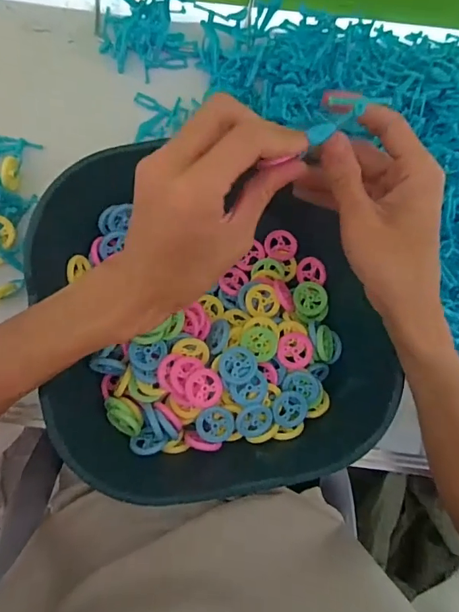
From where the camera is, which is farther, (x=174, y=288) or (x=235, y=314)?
(x=235, y=314)

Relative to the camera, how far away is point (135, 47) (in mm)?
408

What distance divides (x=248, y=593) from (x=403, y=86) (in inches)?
18.70

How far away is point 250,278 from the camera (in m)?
0.390

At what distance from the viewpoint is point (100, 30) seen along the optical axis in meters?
0.413

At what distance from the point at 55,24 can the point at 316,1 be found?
33.1 cm

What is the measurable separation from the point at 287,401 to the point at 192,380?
0.258 ft

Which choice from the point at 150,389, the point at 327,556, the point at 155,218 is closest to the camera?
the point at 155,218

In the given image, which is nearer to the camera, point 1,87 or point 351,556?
point 351,556

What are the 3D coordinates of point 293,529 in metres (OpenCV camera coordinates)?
(0.058, 0.205, 0.401)

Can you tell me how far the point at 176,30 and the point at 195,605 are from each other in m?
0.532

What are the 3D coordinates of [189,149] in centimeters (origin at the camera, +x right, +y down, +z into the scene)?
(-1.9, -7.4, 20.7)

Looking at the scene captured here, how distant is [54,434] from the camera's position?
0.289 meters

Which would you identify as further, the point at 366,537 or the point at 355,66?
the point at 366,537

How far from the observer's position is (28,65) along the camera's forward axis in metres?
0.412

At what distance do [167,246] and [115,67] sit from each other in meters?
0.280

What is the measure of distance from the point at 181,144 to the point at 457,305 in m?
0.294

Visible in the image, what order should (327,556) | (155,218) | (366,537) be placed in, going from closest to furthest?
(155,218) < (327,556) < (366,537)

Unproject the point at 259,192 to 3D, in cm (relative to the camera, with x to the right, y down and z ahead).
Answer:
(1.7, -6.3, 24.2)

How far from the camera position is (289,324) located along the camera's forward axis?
1.190 feet

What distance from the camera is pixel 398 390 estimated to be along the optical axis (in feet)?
1.012

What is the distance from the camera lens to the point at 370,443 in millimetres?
307

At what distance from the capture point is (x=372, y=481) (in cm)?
70.7
